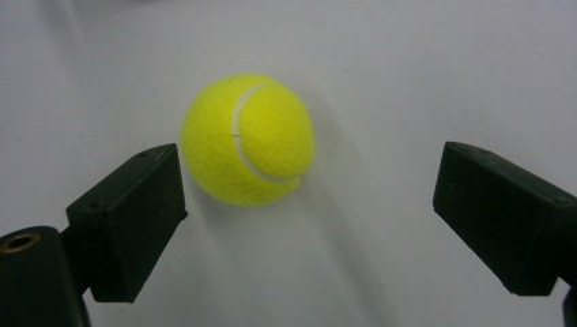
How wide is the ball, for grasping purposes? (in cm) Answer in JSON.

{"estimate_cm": 6.1}

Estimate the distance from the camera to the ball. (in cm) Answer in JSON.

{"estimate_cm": 12.5}

